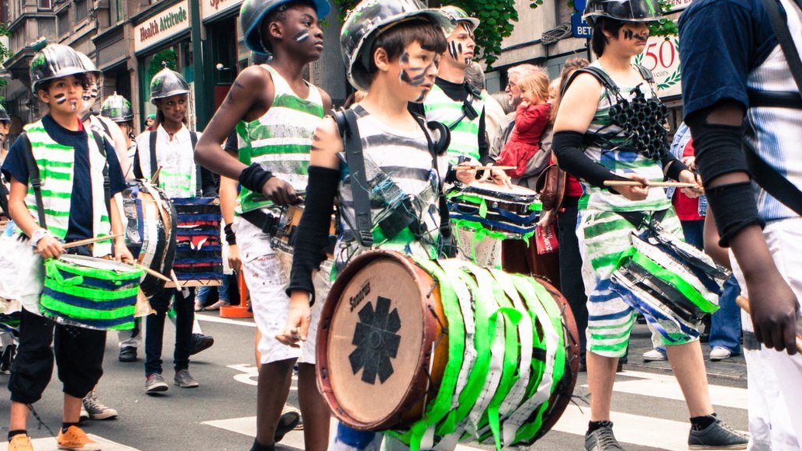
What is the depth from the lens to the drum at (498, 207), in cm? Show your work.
Opposite edges: (447, 202), (540, 211)
True span across the line of sight ≈ 30.0 cm
Span in the image = √((540 − 447)² + (211 − 202)²) = 93 px
Focal length ≈ 1430 px
Depth = focal length × true span ÷ span in the image = 1430 × 30.0 ÷ 93 = 461.3 cm
